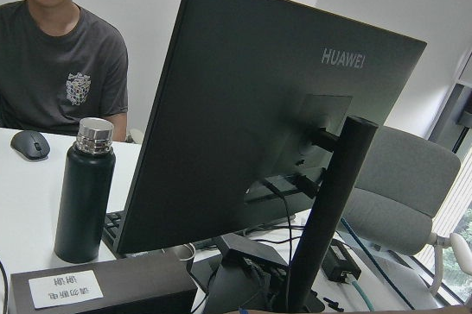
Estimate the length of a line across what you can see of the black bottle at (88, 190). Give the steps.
True span ~ 6.7 cm
Endpoints: (62, 186), (108, 194)
Span in pixels = sqrt((108 - 62)**2 + (194 - 186)**2) = 47 px
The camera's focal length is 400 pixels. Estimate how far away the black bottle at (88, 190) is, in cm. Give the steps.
Depth = focal length * true span / span in pixels = 400 * 6.7 / 47 = 57.0 cm
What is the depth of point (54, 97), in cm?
120.9
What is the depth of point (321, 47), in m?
0.48
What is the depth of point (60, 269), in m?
0.52
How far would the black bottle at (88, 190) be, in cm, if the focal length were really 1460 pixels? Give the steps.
Depth = focal length * true span / span in pixels = 1460 * 6.7 / 47 = 208.1 cm
